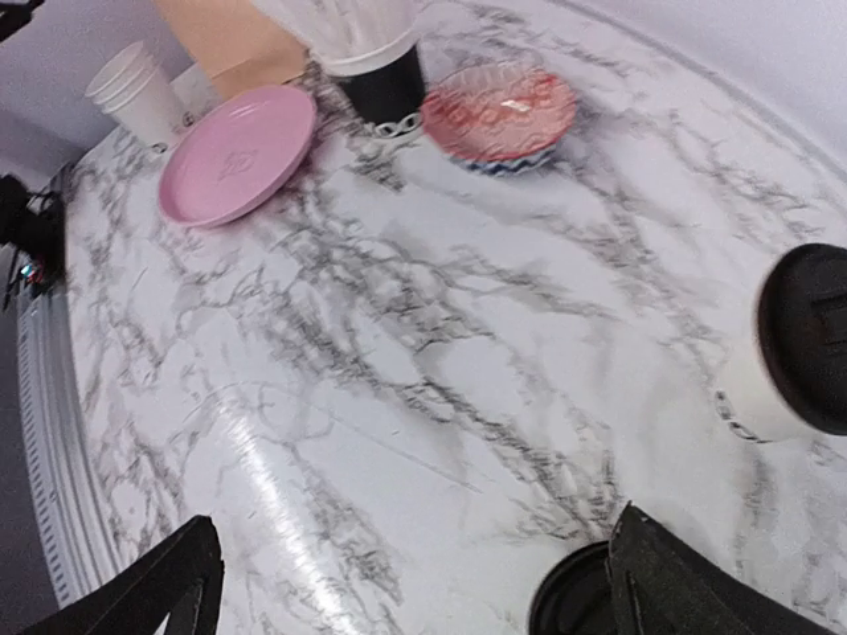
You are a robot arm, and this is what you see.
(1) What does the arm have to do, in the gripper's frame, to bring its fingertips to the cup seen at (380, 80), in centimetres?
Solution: left 2.4, then up 11.0, then forward 31.0
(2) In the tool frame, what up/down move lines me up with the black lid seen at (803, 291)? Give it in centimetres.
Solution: up 3.3
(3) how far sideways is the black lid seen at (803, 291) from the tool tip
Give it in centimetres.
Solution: right 16.5
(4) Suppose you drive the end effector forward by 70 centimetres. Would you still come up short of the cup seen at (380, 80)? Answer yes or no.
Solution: no
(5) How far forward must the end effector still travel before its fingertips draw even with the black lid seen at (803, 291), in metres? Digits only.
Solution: 0.071
